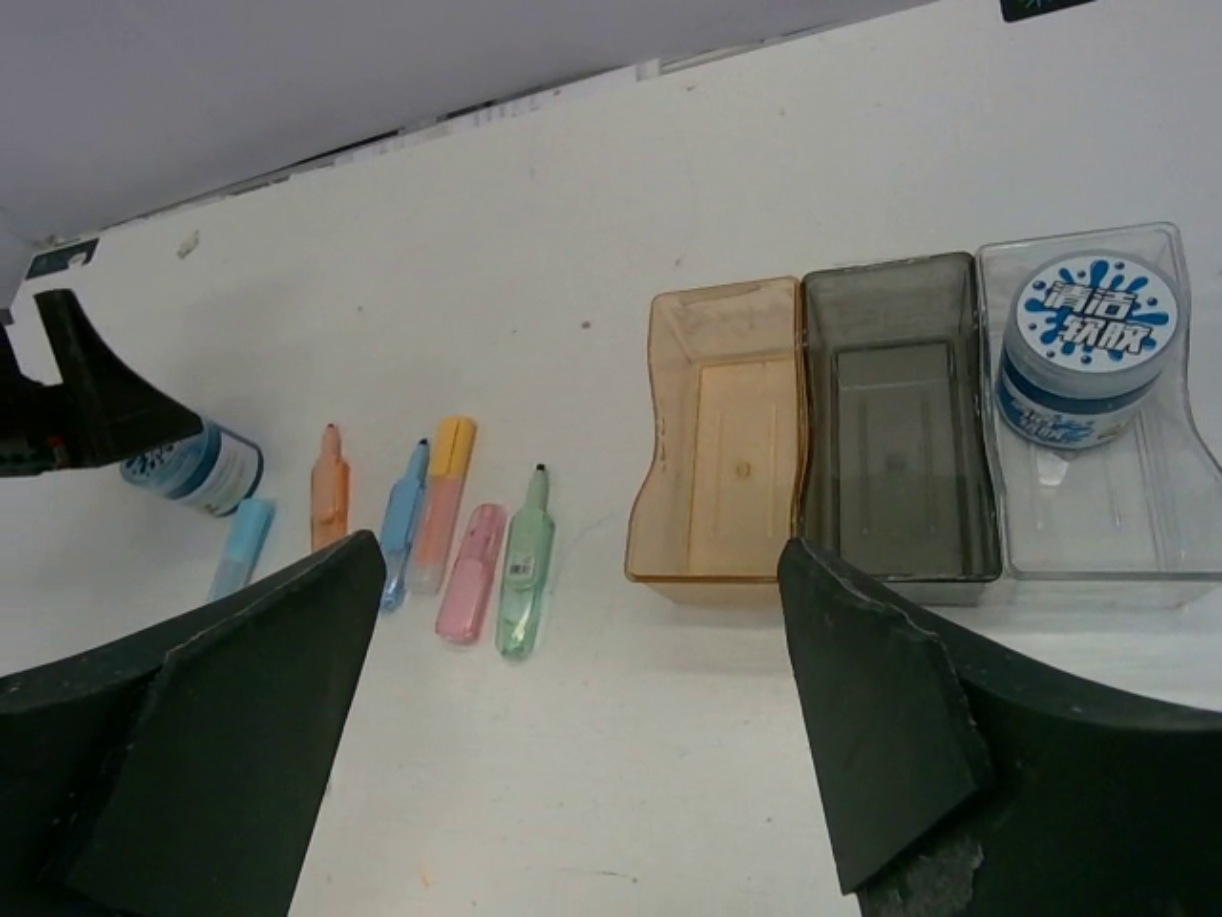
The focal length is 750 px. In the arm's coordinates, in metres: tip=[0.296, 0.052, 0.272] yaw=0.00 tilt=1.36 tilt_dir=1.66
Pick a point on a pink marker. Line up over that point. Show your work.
Pink marker: pixel (464, 606)
Where the gripper would land: (797, 720)
Offset right in the picture ≈ -0.186 m
Offset up in the picture ≈ 0.072 m
Picture right, in the arm's axes = (cos(yaw), sin(yaw)) = (cos(0.00), sin(0.00)) = (1.000, 0.000)
Picture up, in the arm's axes = (-sin(yaw), cos(yaw)) = (0.000, 1.000)
Move = offset right * picture right + offset up * picture up = -0.186 * (1.000, 0.000) + 0.072 * (0.000, 1.000) = (-0.186, 0.072) m
Target = tip + move = (0.296, 0.052) + (-0.186, 0.072) = (0.110, 0.124) m
Length of the move = sqrt((-0.186)^2 + 0.072^2) = 0.199 m
Lined up before moving (within 0.02 m)? 0.199 >= 0.02, so no
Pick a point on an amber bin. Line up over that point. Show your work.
Amber bin: pixel (715, 511)
Where the gripper would land: (797, 720)
Offset right in the picture ≈ -0.034 m
Offset up in the picture ≈ 0.114 m
Picture right, in the arm's axes = (cos(yaw), sin(yaw)) = (cos(0.00), sin(0.00)) = (1.000, 0.000)
Picture up, in the arm's axes = (-sin(yaw), cos(yaw)) = (0.000, 1.000)
Move = offset right * picture right + offset up * picture up = -0.034 * (1.000, 0.000) + 0.114 * (0.000, 1.000) = (-0.034, 0.114) m
Target = tip + move = (0.296, 0.052) + (-0.034, 0.114) = (0.262, 0.166) m
Length of the move = sqrt((-0.034)^2 + 0.114^2) = 0.119 m
Lined up before moving (within 0.02 m)? 0.119 >= 0.02, so no
